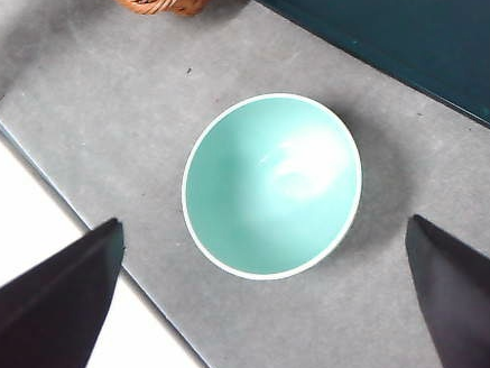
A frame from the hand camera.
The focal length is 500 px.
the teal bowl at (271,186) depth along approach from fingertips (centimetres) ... 22
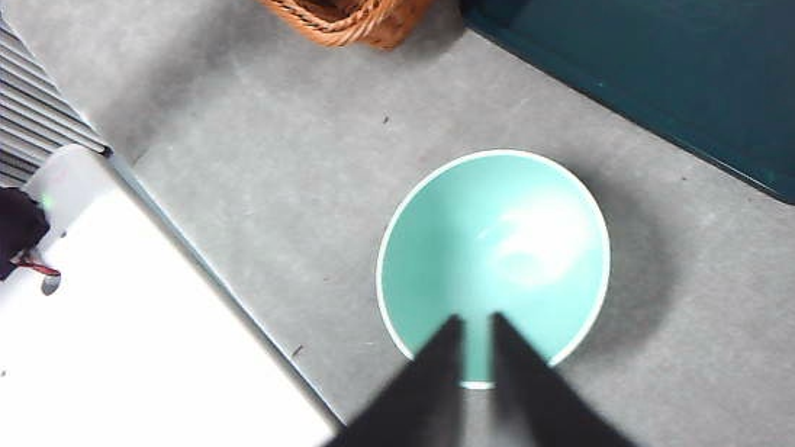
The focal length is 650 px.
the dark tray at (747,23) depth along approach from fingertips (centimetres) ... 28
